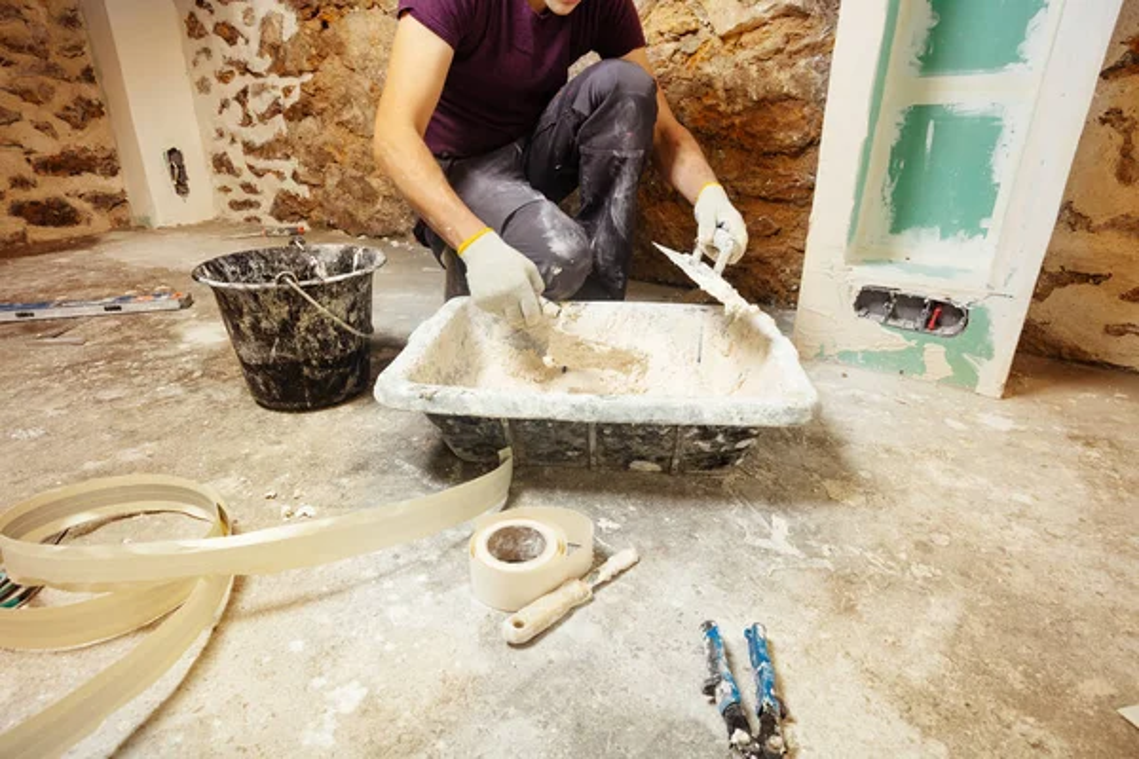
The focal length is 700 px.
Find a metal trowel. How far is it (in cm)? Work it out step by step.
Pixel: (709, 272)
Edge pixels: (653, 243), (748, 310)
Size in pixels = sqrt((748 - 653)**2 + (310 - 243)**2) = 116 px
Actual size ~ 18.7 cm
Depth = focal length * actual size / size in pixels = 700 * 18.7 / 116 = 112.8 cm
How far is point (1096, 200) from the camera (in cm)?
137.8
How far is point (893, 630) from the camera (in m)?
0.820
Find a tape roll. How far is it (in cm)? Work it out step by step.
Pixel: (528, 555)
Edge pixels: (471, 577), (593, 526)
Size in pixels = sqrt((593 - 471)**2 + (577 - 526)**2) = 132 px
Actual size ~ 16.3 cm
Depth = focal length * actual size / size in pixels = 700 * 16.3 / 132 = 86.4 cm
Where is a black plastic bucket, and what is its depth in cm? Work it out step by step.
Pixel: (298, 319)
Edge pixels: (257, 251), (344, 399)
Size in pixels = sqrt((344 - 257)**2 + (399 - 251)**2) = 172 px
Actual size ~ 29.9 cm
Depth = focal length * actual size / size in pixels = 700 * 29.9 / 172 = 121.7 cm
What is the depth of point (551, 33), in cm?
139.8
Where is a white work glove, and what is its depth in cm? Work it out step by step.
Pixel: (502, 279)
Edge pixels: (471, 241), (536, 321)
Size in pixels = sqrt((536 - 471)**2 + (321 - 241)**2) = 103 px
Actual size ~ 15.8 cm
Depth = focal length * actual size / size in pixels = 700 * 15.8 / 103 = 107.4 cm
